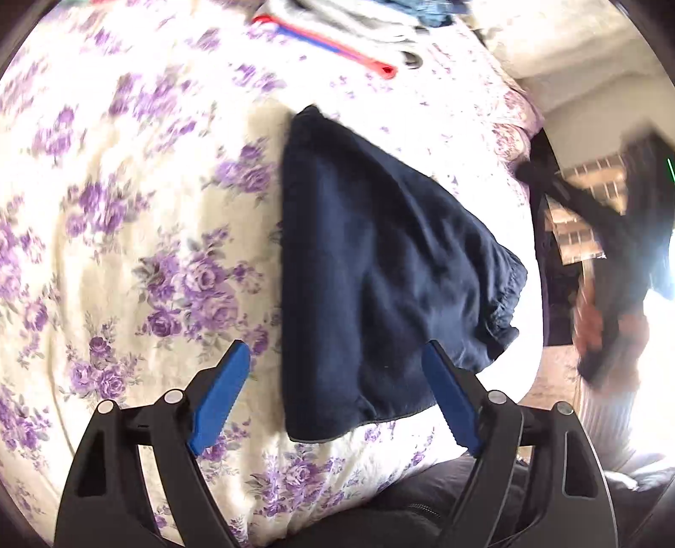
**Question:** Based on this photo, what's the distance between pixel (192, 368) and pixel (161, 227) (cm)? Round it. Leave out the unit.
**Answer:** 10

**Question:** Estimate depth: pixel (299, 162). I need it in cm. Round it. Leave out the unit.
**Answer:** 18

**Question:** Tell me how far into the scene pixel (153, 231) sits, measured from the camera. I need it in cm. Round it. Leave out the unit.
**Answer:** 15

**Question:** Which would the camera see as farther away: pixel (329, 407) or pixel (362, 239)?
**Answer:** pixel (362, 239)

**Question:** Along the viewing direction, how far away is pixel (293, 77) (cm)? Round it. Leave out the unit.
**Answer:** 22

